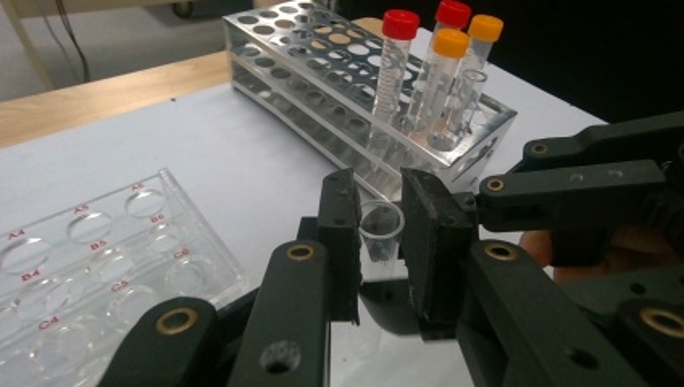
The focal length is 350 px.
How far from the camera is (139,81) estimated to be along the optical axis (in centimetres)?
38.8

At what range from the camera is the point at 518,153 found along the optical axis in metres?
0.356

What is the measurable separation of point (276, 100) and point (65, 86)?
157.8 cm

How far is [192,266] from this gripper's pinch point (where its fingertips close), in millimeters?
87

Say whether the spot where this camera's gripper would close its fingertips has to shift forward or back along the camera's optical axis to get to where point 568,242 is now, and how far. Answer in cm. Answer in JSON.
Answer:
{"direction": "forward", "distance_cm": 2.5}

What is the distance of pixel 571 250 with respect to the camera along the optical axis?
0.452 ft

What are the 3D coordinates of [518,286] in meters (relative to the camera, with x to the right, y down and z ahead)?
(0.031, 0.016, 0.060)

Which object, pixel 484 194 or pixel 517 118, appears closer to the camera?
pixel 484 194

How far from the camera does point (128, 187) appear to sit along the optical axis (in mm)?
171

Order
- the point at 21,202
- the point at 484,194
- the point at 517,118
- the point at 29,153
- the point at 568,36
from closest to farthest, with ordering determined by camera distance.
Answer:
1. the point at 484,194
2. the point at 21,202
3. the point at 29,153
4. the point at 517,118
5. the point at 568,36

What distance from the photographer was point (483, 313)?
0.071 m

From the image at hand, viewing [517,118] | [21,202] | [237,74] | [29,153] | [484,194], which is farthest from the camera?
[517,118]

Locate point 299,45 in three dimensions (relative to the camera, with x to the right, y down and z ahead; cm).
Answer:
(-3.5, -12.3, 29.1)

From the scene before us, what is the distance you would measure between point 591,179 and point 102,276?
182 millimetres

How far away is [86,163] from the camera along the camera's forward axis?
0.884 feet

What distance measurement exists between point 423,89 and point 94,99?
0.329m

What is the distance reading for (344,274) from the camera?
3.21 inches

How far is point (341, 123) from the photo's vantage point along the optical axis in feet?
0.901

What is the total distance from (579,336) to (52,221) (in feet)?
0.628

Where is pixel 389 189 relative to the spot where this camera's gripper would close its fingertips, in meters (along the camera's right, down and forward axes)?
(0.026, -0.005, 0.154)

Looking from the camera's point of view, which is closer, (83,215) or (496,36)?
(83,215)

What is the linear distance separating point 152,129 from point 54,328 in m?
0.218

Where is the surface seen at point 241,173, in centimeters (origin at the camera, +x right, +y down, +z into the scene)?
(-8.2, -1.7, 28.5)

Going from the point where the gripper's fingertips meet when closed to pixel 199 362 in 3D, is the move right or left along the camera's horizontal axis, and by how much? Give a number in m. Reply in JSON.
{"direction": "left", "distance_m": 0.032}

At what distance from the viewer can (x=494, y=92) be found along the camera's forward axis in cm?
43.8

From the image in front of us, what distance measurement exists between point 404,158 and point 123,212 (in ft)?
0.575

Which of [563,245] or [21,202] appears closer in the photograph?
[563,245]
